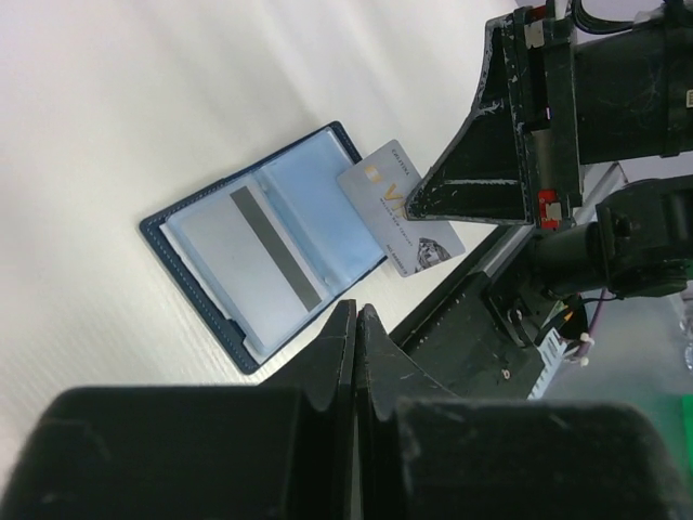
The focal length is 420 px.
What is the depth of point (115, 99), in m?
0.231
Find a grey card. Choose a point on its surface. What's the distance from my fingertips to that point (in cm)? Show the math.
Where the fingertips would meet: pixel (354, 315), depth ≈ 14.9 cm
Grey card: pixel (379, 183), depth ≈ 27.6 cm
Forward = object depth − fingertip depth = 27.6 − 14.9 = 12.7 cm
Right of the fingertips ≈ 1.7 cm
Down from the fingertips ≈ -6.9 cm
Straight-line distance = √(forward² + right² + down²) = √(12.7² + 1.7² + (-6.9)²) = 14.6 cm
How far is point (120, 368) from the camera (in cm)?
20.5
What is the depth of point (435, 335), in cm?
33.0
